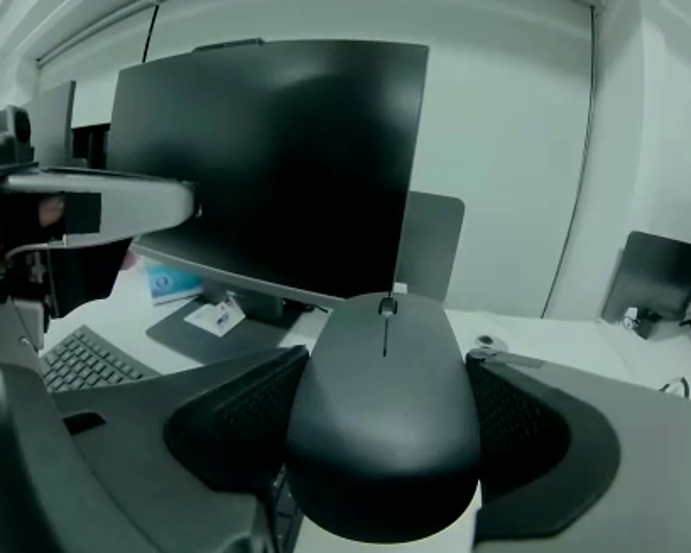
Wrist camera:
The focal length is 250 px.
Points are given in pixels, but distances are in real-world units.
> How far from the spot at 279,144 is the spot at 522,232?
approx. 0.729 meters
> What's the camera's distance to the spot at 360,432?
approx. 0.071 meters
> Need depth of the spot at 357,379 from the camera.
approx. 0.086 meters
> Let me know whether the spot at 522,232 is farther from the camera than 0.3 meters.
yes
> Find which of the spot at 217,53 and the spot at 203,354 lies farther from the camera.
the spot at 203,354
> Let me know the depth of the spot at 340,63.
approx. 0.219 meters
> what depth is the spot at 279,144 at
approx. 0.268 meters
